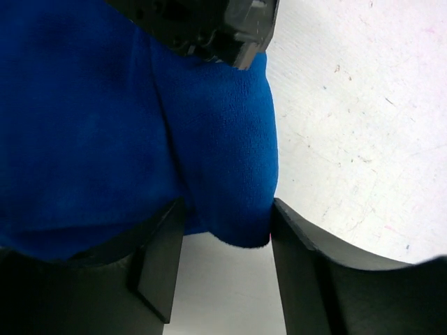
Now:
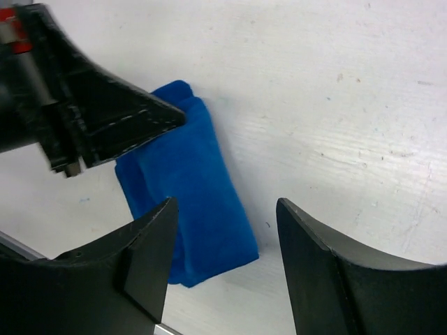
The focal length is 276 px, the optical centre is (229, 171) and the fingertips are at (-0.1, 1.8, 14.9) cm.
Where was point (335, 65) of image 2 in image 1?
[336, 53]
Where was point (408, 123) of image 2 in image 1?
[373, 132]
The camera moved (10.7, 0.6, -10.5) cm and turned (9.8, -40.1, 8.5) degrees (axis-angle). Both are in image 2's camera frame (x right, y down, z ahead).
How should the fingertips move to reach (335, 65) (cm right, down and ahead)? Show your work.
Same point in image 1: (336, 53)
Lens distortion: small
Without the rotation = (336, 53) rotated by (-9.8, 40.1, -8.5) degrees = (650, -7)
Parallax in x = 650 - 335 = 315 px
Pixels from centre = 650 - 229 = 421 px
Depth = (focal length × move right - pixels from centre × move ahead) / parallax = (276 × 10.7 - 421 × (-10.5)) / 315 = (2953.2 - (-4420.5)) / 315 = 7373.7 / 315 = 23.4 cm
Right of the camera ≈ 9.1 cm
Down from the camera ≈ -9.2 cm
Offset = (right, down, depth) - fingertips = (9.1, -9.2, 23.4) - (-0.1, 1.8, 14.9) = (9.2, -11.0, 8.5) cm
Would closing now pinch that exact spot? no
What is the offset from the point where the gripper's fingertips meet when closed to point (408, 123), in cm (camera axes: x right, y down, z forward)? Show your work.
Same point in image 1: (373, 132)
Lens distortion: small
Without the rotation = (373, 132) rotated by (-9.8, 40.1, -8.5) degrees = (857, 91)
Parallax in x = 857 - 408 = 449 px
Pixels from centre = 857 - 229 = 628 px
Depth = (focal length × move right - pixels from centre × move ahead) / parallax = (276 × 10.7 - 628 × (-10.5)) / 449 = (2953.2 - (-6594)) / 449 = 9547.2 / 449 = 21.3 cm
Right of the camera ≈ 14.1 cm
Down from the camera ≈ -3.8 cm
Offset = (right, down, depth) - fingertips = (14.1, -3.8, 21.3) - (-0.1, 1.8, 14.9) = (14.2, -5.6, 6.4) cm
Would closing now pinch that exact spot? no
